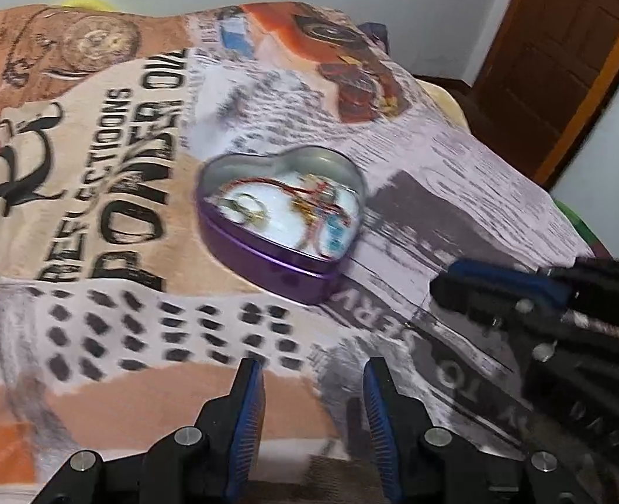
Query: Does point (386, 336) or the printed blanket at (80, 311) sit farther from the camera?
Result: My answer is point (386, 336).
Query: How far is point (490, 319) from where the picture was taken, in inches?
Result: Close to 5.2in.
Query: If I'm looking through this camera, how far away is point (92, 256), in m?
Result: Close to 0.159m.
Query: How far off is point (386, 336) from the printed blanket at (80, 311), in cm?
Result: Around 14.6cm, point to point.
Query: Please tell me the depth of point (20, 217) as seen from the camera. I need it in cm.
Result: Roughly 16.2cm.
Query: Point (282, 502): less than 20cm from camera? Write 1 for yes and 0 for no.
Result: 1
